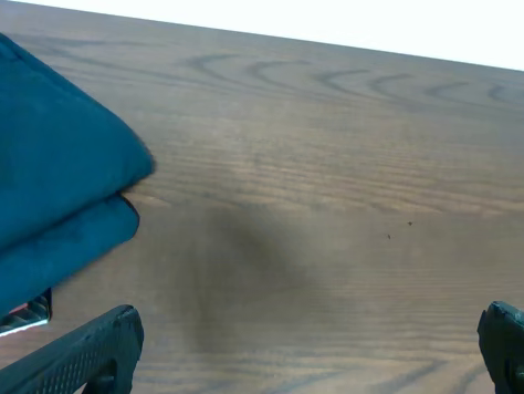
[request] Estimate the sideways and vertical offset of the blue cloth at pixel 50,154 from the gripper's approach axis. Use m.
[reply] left: 0.230 / down: 0.033
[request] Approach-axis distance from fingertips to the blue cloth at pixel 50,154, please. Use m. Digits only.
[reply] 0.226
